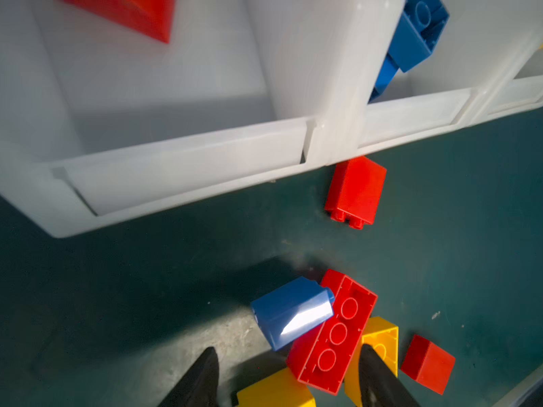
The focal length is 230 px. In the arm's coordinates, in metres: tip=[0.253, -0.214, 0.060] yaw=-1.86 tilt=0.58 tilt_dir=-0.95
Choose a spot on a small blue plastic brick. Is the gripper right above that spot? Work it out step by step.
Small blue plastic brick: at (295, 308)
Going straight down, the gripper lands at: (267, 323)
Error right in the picture ≈ 0.015 m
Error up in the picture ≈ 0.006 m
Picture right, in the arm's axes = (cos(yaw), sin(yaw)) = (cos(-1.86), sin(-1.86)) = (-0.285, -0.958)
Picture up, in the arm's axes = (-sin(yaw), cos(yaw)) = (0.958, -0.285)
Move = error right × picture right + error up × picture up = 0.015 × (-0.285, -0.958) + 0.006 × (0.958, -0.285) = (0.001, -0.016) m
Target = tip + move = (0.253, -0.214) + (0.001, -0.016) = (0.254, -0.230) m
Length of the move = √(0.001² + (-0.016)²) = 0.016 m
Lined up (within 0.02 m)? 0.016 < 0.02, so yes
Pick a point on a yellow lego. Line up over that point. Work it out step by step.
Yellow lego: at (381, 331)
Going straight down, the gripper lands at: (267, 323)
Error right in the picture ≈ 0.081 m
Error up in the picture ≈ -0.021 m
Picture right, in the arm's axes = (cos(yaw), sin(yaw)) = (cos(-1.86), sin(-1.86)) = (-0.285, -0.958)
Picture up, in the arm's axes = (-sin(yaw), cos(yaw)) = (0.958, -0.285)
Move = error right × picture right + error up × picture up = 0.081 × (-0.285, -0.958) + (-0.021) × (0.958, -0.285) = (-0.043, -0.072) m
Target = tip + move = (0.253, -0.214) + (-0.043, -0.072) = (0.210, -0.286) m
Length of the move = √((-0.043)² + (-0.072)²) = 0.084 m
Already lined up (within 0.02 m)? 0.084 ≥ 0.02, so no
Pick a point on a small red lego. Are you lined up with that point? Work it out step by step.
Small red lego: at (358, 178)
Going straight down, the gripper lands at: (267, 323)
Error right in the picture ≈ 0.066 m
Error up in the picture ≈ 0.074 m
Picture right, in the arm's axes = (cos(yaw), sin(yaw)) = (cos(-1.86), sin(-1.86)) = (-0.285, -0.958)
Picture up, in the arm's axes = (-sin(yaw), cos(yaw)) = (0.958, -0.285)
Move = error right × picture right + error up × picture up = 0.066 × (-0.285, -0.958) + 0.074 × (0.958, -0.285) = (0.052, -0.084) m
Target = tip + move = (0.253, -0.214) + (0.052, -0.084) = (0.305, -0.298) m
Length of the move = √(0.052² + (-0.084)²) = 0.099 m
Lined up (within 0.02 m)? 0.099 ≥ 0.02, so no
